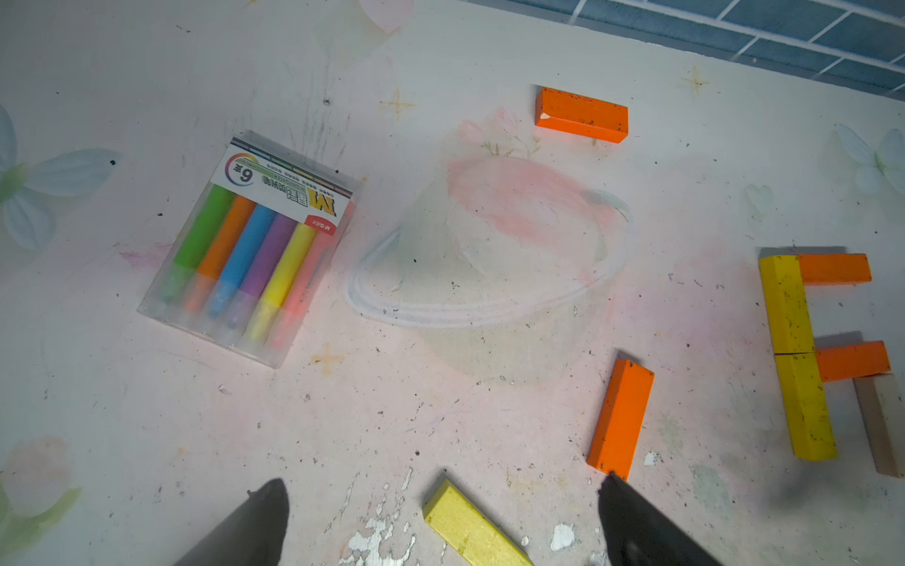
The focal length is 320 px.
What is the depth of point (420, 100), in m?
0.293
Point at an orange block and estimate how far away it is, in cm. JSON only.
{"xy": [617, 433], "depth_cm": 26.0}
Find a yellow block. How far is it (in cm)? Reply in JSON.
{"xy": [796, 366], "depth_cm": 29.5}
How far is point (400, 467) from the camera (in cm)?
24.4
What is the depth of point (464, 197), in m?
0.285
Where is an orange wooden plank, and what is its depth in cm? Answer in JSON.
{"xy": [815, 262], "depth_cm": 31.7}
